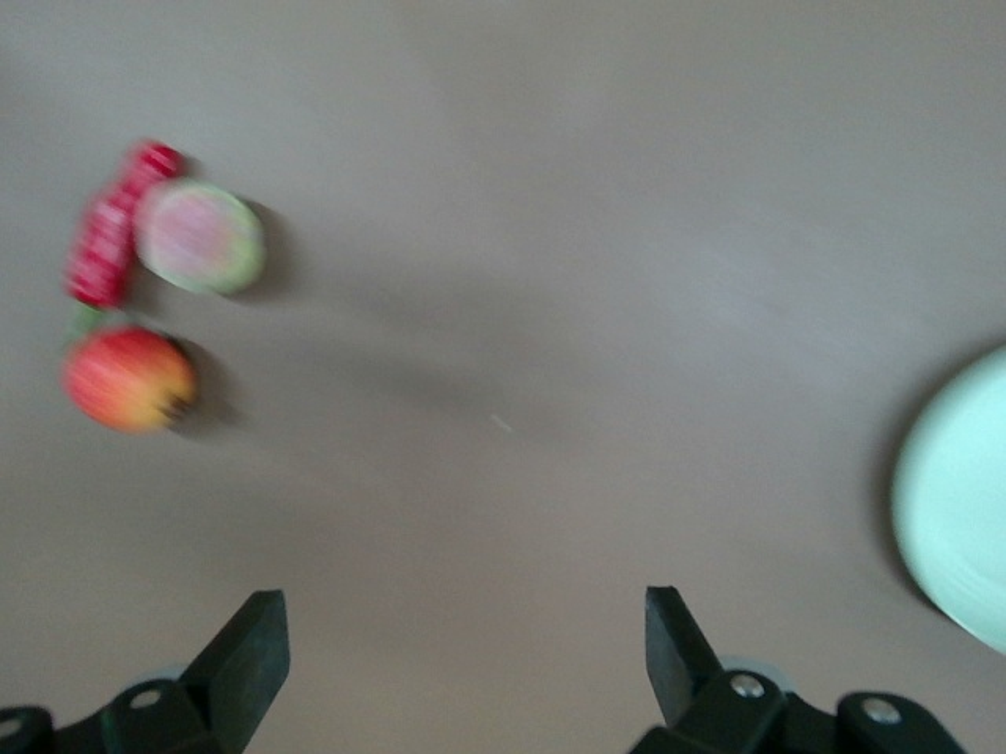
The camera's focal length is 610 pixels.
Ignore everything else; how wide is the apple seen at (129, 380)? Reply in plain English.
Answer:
The physical width of the apple seen at (129, 380) comes out to 8.1 centimetres.
